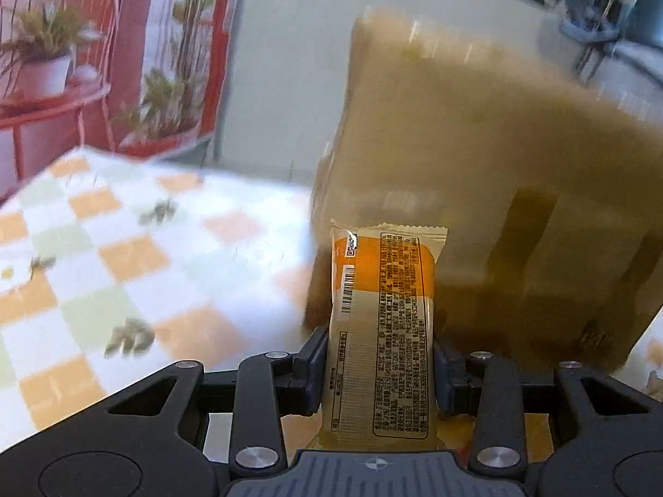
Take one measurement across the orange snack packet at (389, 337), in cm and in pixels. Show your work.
Real span ≈ 3.4 cm
Edge pixels: (329, 335), (433, 340)
Span in the image = √((433 - 329)² + (340 - 335)²) = 104 px
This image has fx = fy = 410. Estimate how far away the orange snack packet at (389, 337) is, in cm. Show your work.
Distance from the camera = focal length · real span / span in the image = 410 · 3.4 / 104 = 13.4 cm
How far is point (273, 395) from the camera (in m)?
0.08
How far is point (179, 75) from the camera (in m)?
1.06
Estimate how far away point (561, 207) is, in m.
0.24
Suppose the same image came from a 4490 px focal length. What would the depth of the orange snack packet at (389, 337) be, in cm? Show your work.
Distance from the camera = focal length · real span / span in the image = 4490 · 3.4 / 104 = 146.8 cm
